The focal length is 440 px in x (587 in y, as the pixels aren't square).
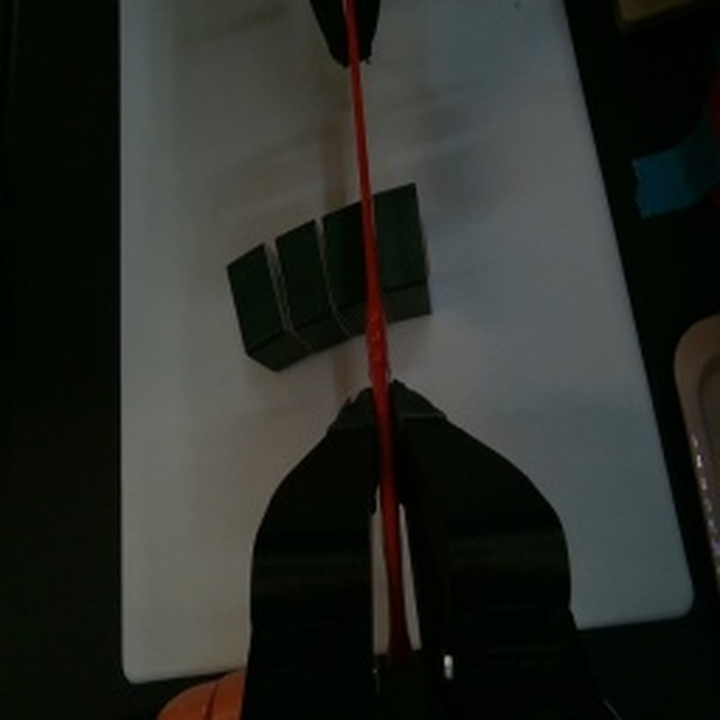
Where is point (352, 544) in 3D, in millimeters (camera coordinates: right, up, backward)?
(-2, -23, -73)

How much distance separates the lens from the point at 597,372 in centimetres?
21.2

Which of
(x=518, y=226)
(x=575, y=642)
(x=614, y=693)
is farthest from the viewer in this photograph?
(x=518, y=226)

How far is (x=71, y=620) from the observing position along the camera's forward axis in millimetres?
247

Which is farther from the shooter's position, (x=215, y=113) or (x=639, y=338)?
(x=215, y=113)

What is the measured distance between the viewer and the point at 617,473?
0.203m

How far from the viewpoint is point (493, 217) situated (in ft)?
0.775

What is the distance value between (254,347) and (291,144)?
0.110m

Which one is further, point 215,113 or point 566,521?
point 215,113

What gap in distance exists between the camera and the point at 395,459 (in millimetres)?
114

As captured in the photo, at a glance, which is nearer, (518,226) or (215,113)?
(518,226)

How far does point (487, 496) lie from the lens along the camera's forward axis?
0.264 ft

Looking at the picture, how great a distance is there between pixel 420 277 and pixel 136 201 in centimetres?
20.3

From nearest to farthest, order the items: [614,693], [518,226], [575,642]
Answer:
1. [575,642]
2. [614,693]
3. [518,226]

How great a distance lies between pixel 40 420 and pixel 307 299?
19.5cm

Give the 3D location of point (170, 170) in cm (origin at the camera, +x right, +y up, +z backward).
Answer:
(-12.6, 9.3, -28.6)

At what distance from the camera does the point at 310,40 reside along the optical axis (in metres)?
0.280

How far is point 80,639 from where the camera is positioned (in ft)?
0.801

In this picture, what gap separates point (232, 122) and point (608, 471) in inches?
10.39

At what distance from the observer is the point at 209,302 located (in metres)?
0.263

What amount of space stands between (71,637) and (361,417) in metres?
0.236

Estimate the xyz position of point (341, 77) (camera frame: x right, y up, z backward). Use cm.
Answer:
(-1.3, 13.1, -27.1)

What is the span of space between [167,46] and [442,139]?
20.3cm
